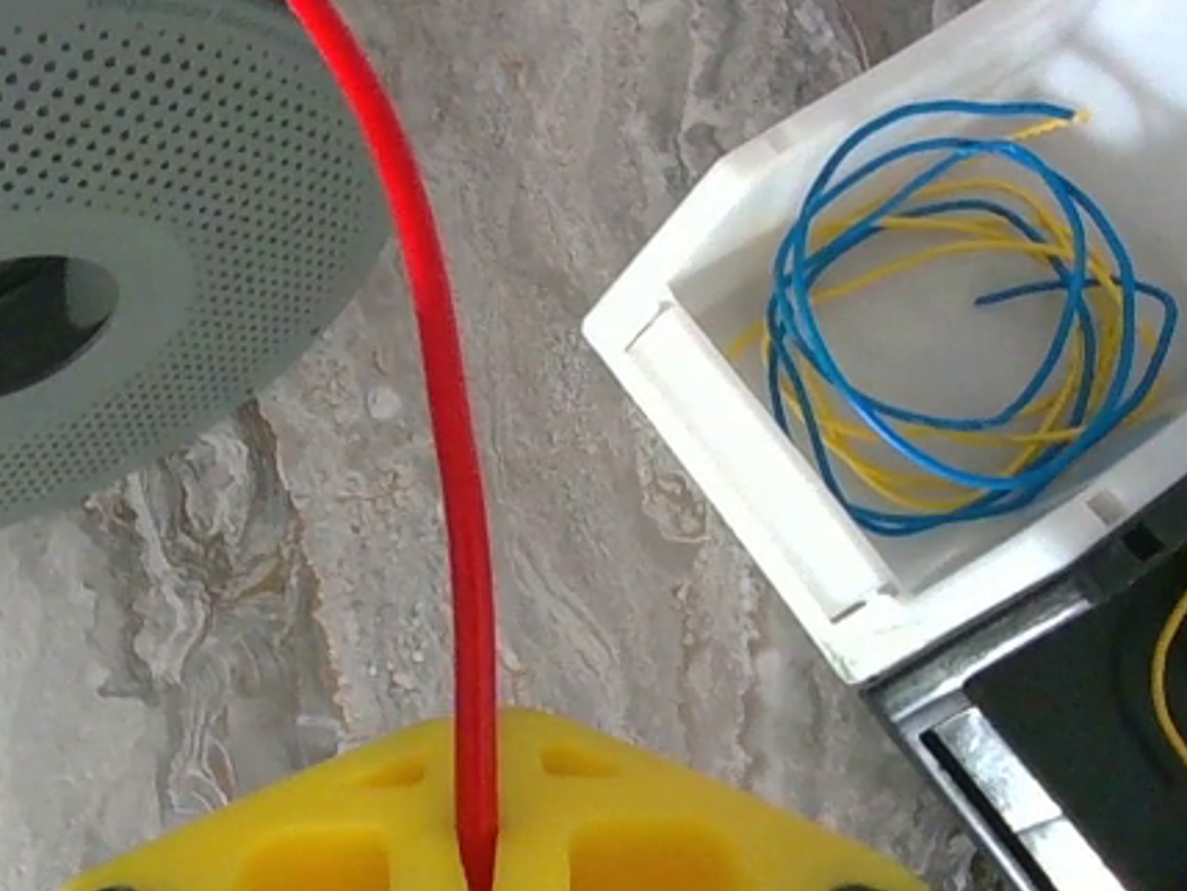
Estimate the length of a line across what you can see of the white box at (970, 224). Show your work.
Actual size ≈ 12.0 cm
Endpoints: (861, 79), (1167, 486)
Apparent size = √((1167 - 861)² + (486 - 79)²) = 509 px
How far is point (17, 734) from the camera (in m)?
0.305
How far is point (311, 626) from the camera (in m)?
0.313
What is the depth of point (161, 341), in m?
0.274
